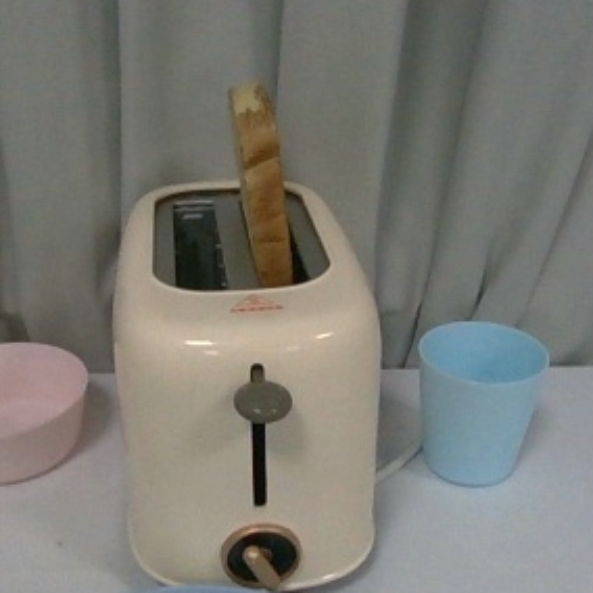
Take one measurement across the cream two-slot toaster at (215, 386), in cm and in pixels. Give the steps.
Real size ≈ 12.3 cm
Opposite edges: (117, 386), (378, 386)
Size in pixels = 378 − 117 = 261 px
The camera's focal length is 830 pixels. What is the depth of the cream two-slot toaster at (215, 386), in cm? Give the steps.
Distance from the camera = focal length × real size / size in pixels = 830 × 12.3 / 261 = 39.1 cm
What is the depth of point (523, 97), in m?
0.509
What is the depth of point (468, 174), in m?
0.540
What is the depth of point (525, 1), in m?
0.474
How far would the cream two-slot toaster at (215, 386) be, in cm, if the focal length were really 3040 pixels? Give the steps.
Distance from the camera = focal length × real size / size in pixels = 3040 × 12.3 / 261 = 143.3 cm
